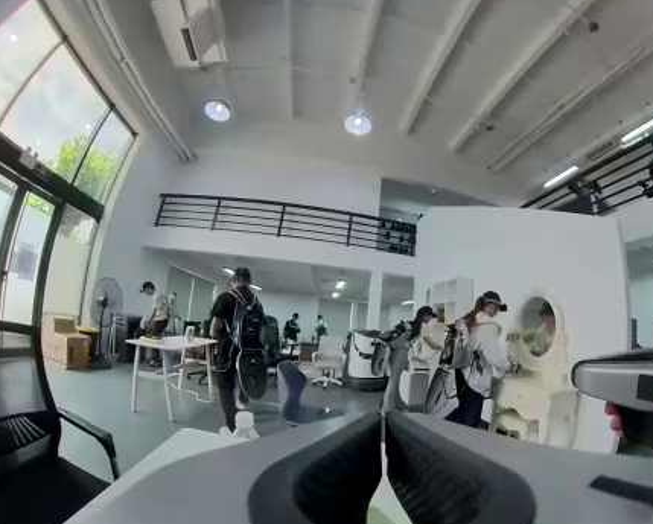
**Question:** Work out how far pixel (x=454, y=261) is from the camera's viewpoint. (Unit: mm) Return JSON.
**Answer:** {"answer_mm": 3530}

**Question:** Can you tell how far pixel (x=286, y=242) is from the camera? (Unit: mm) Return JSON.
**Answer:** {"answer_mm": 5567}

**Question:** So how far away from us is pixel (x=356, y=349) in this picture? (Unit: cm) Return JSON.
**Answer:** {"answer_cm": 410.7}

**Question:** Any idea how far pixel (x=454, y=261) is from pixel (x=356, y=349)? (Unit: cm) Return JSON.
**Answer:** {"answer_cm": 241.7}

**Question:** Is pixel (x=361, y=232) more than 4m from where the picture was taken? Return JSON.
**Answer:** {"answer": true}

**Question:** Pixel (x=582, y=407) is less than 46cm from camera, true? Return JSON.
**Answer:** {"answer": false}

